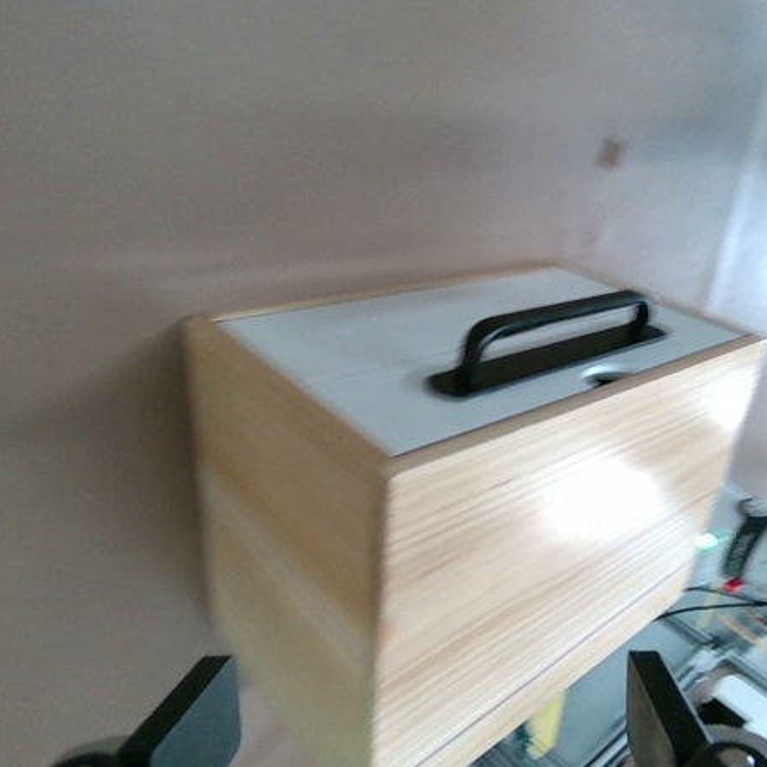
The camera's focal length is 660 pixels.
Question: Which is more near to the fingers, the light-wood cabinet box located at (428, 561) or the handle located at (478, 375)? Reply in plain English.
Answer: I'd say the light-wood cabinet box.

